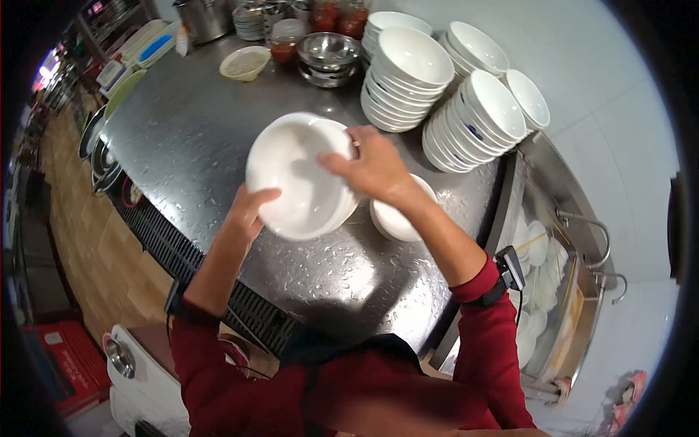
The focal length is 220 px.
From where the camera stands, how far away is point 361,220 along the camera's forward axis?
0.511 meters

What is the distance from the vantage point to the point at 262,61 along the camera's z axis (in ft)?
1.621

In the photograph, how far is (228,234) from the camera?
0.296m

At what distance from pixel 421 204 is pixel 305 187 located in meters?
0.184

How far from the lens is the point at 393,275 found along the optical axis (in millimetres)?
507

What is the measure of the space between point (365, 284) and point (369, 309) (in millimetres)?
63

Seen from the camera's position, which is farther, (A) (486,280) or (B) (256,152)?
(B) (256,152)

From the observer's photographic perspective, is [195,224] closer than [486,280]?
No

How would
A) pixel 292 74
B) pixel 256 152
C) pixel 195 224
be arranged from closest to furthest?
pixel 256 152
pixel 195 224
pixel 292 74

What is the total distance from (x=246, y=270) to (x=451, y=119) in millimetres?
561

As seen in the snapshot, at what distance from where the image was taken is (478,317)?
0.797ft

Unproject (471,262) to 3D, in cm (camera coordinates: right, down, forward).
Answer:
(16.3, 4.5, 25.1)

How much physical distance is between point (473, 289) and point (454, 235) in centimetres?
8.3

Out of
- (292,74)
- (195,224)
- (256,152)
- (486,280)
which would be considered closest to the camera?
(486,280)

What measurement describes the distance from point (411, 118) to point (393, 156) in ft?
0.974

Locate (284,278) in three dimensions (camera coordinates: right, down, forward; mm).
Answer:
(-130, 113, 474)

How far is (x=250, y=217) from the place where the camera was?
0.318 meters

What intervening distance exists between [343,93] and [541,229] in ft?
2.706

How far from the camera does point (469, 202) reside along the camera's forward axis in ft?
1.881

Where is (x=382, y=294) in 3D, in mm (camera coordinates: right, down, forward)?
(90, 155, 498)

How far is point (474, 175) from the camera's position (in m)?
0.593

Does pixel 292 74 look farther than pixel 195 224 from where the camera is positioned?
Yes

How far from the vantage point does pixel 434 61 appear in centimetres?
36.3
